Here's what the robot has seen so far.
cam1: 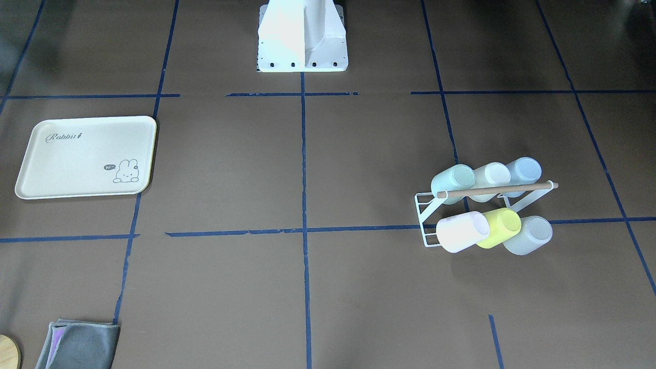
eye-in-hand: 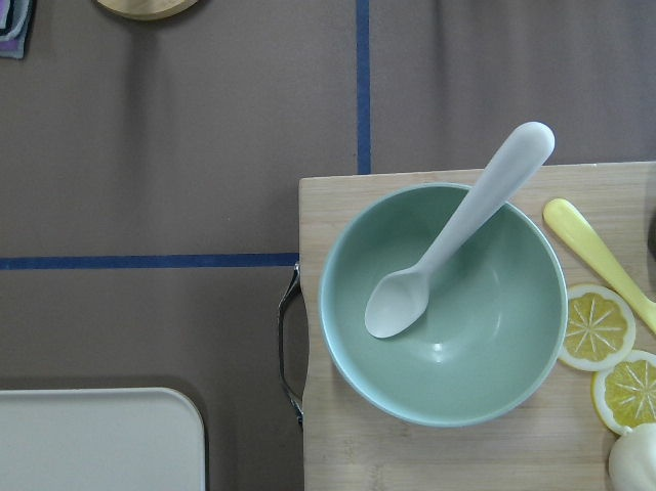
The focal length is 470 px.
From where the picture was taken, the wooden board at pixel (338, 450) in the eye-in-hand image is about 32.9 centimeters away.
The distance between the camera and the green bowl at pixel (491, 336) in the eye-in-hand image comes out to 29.4 centimeters.
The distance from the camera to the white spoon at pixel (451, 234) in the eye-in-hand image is 26.9 centimeters.
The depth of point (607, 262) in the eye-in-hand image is 32.5 centimeters.
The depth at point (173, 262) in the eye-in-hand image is 36.9 centimeters.
